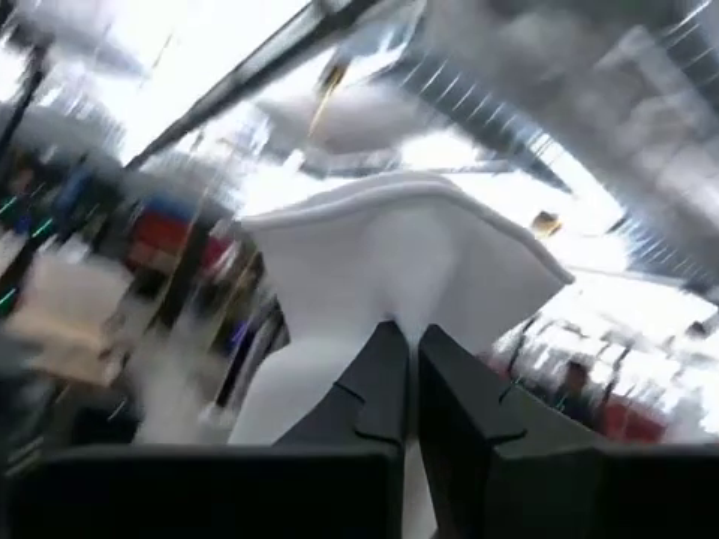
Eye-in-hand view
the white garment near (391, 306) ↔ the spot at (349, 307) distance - 0.5 inches
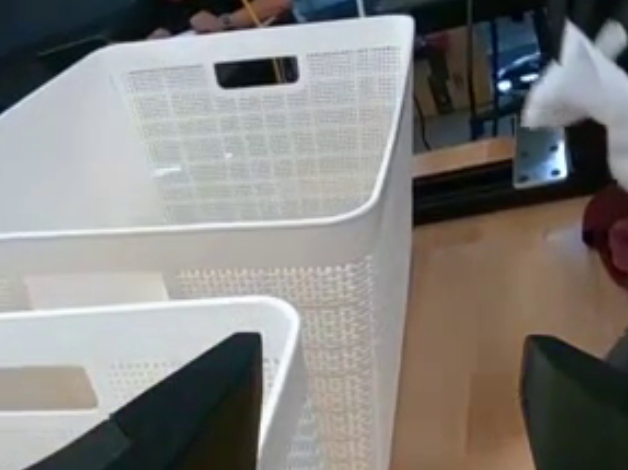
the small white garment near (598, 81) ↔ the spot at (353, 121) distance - 11.5 inches
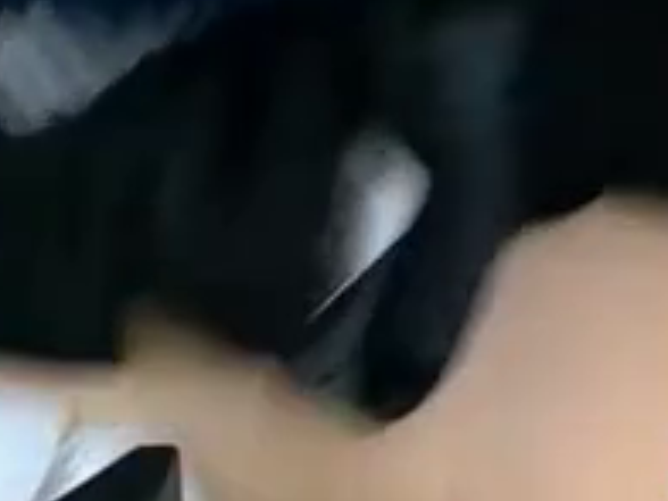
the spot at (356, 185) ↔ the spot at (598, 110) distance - 2.8 inches
